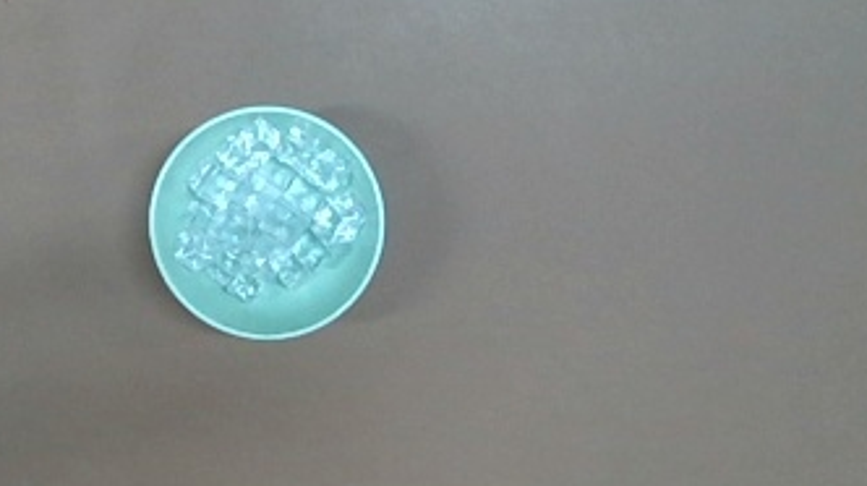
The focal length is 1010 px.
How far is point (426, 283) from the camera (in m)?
0.634
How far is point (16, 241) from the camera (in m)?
0.635
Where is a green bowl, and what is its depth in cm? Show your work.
Location: (171, 259)
Edge pixels: (150, 224), (387, 224)
Apparent size = 387 - 150 = 237 px
Physical size ≈ 13.7 cm
Distance = focal length * physical size / apparent size = 1010 * 13.7 / 237 = 58.4 cm
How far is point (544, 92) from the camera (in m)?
0.615
